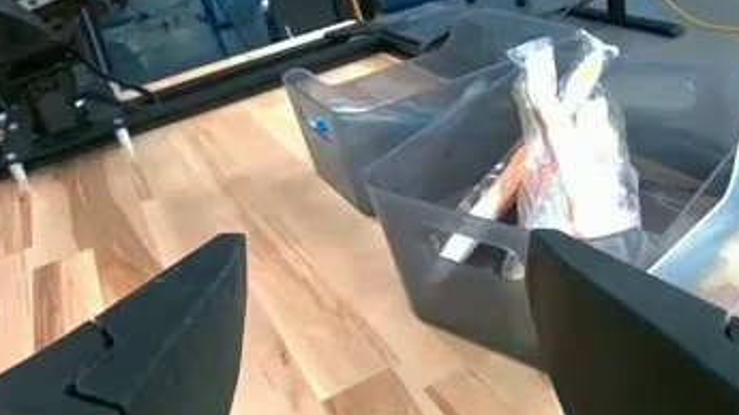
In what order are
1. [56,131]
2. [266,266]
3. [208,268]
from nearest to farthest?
1. [208,268]
2. [266,266]
3. [56,131]

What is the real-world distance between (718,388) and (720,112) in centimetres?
37.9

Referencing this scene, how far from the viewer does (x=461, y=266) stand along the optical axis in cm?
33.1

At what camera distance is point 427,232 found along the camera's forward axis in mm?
334

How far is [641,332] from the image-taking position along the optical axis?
7.8 cm

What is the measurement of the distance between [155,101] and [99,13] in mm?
263

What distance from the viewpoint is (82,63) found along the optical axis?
71.8 cm

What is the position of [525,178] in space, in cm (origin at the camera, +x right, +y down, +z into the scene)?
(8.6, -1.7, 39.3)

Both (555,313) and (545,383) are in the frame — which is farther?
(545,383)

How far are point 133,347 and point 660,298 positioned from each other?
59 mm

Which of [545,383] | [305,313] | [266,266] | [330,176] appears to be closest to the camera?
[545,383]

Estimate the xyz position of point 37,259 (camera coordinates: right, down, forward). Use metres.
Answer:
(-0.250, 0.039, 0.514)

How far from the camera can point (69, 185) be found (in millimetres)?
633

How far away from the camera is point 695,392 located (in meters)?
0.070

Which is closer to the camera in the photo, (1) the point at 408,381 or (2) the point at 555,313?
(2) the point at 555,313

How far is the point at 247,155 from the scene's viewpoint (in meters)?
0.621

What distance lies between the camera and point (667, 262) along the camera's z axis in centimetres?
31.5

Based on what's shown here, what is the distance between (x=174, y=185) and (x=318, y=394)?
0.994 ft

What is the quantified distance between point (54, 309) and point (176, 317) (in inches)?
16.67

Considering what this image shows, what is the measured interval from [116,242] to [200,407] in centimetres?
46.7

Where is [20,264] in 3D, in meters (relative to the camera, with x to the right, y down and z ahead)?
(-0.262, 0.042, 0.512)

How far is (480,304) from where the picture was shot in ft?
1.109

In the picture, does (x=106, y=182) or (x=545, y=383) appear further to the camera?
(x=106, y=182)
